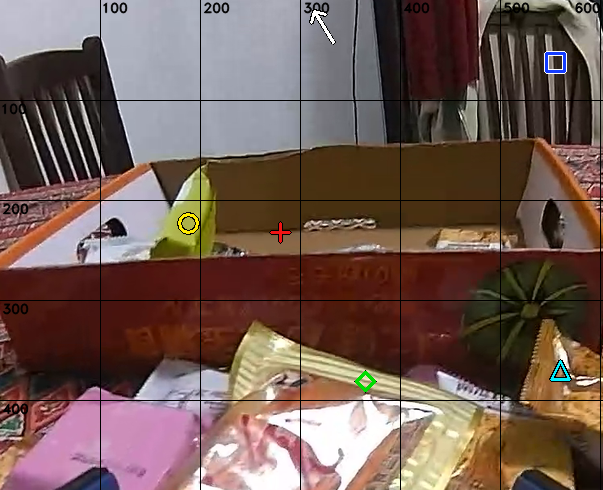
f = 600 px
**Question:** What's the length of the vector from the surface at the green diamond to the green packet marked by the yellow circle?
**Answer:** about 170 millimeters

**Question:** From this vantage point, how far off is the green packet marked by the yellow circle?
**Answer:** about 339 millimeters

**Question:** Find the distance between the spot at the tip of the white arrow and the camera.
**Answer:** about 1880 millimeters

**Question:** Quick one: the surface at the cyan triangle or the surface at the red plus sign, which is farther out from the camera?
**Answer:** the surface at the red plus sign

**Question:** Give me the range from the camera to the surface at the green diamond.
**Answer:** about 206 millimeters

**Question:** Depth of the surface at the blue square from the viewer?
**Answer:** about 1520 millimeters

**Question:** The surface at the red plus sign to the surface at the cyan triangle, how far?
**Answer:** about 324 millimeters

